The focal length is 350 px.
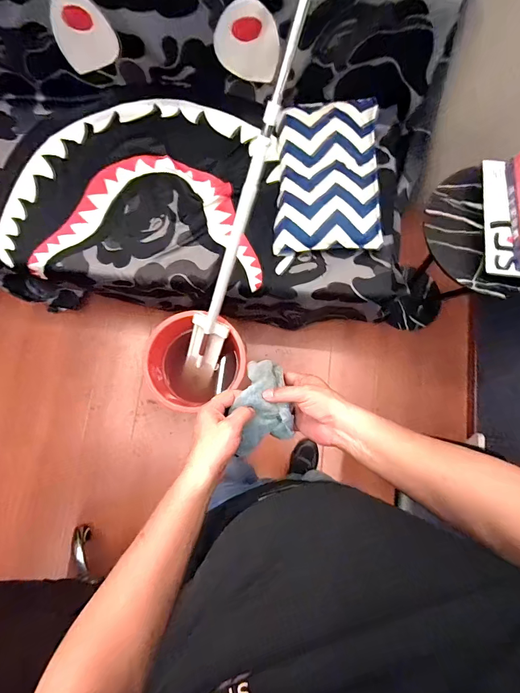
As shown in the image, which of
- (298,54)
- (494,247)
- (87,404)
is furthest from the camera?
(87,404)

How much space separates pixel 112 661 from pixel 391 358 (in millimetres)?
1432

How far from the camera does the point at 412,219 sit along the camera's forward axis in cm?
144.4

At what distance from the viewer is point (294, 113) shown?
1.191m

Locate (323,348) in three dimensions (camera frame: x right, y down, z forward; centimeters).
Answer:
(27.8, 0.9, 151.9)

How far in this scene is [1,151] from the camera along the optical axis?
1269mm

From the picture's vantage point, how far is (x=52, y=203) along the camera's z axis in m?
1.255

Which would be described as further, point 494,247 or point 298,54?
point 298,54

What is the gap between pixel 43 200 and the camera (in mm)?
1255

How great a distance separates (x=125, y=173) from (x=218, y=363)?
763 mm

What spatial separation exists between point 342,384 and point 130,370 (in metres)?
0.932

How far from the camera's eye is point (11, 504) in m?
1.473

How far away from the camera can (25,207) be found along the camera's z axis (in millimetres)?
1235

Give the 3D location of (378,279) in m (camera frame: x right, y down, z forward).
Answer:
(0.386, -0.218, 1.135)

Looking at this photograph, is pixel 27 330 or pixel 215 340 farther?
pixel 27 330

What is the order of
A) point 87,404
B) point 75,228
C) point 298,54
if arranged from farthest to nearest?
1. point 87,404
2. point 75,228
3. point 298,54

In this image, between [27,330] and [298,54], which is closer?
[298,54]

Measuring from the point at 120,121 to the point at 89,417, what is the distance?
1.199 metres

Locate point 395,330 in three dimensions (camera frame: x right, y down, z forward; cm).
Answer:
(60.1, -7.0, 154.5)

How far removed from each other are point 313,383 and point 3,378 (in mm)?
1730

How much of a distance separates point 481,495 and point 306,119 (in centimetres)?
123.6

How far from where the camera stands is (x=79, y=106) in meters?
1.294

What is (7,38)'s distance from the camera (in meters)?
1.168
